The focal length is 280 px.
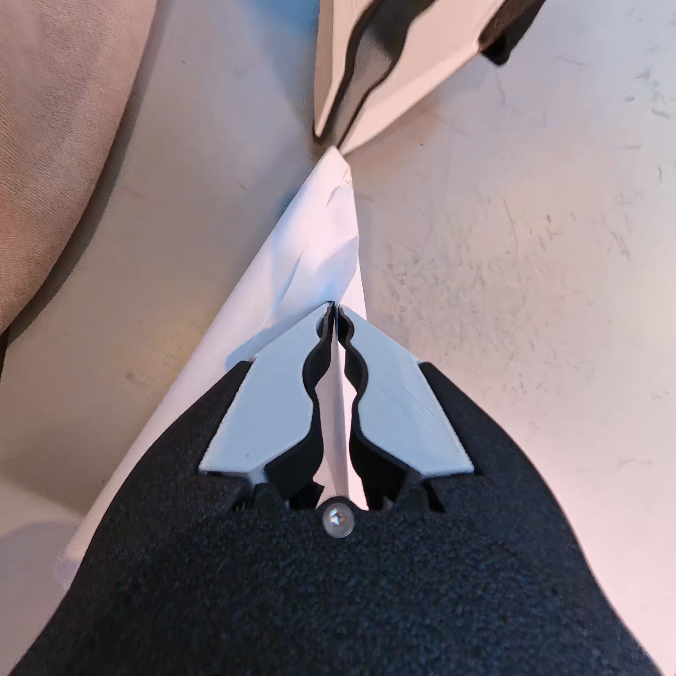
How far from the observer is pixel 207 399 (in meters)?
0.082

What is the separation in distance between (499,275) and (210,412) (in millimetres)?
184

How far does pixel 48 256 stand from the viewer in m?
0.116

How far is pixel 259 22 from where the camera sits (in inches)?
5.22

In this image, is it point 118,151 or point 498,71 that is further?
point 498,71

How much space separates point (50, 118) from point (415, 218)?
159 millimetres

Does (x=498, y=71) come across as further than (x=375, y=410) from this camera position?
Yes

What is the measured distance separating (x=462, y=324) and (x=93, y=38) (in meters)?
0.209

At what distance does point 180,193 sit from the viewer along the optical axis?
133mm

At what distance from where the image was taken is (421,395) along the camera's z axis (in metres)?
0.084

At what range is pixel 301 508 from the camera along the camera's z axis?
0.535 ft

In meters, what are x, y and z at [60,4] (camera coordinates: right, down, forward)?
(-0.089, -0.106, 0.090)

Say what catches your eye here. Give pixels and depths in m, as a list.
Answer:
- paper (318,235): 0.147 m

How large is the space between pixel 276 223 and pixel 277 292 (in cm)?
3.5

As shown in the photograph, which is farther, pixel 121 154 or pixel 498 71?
pixel 498 71

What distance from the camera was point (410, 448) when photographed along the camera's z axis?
0.226ft

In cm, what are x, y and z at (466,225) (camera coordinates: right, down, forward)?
(7.8, -6.8, 17.2)

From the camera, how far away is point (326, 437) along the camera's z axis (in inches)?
6.57
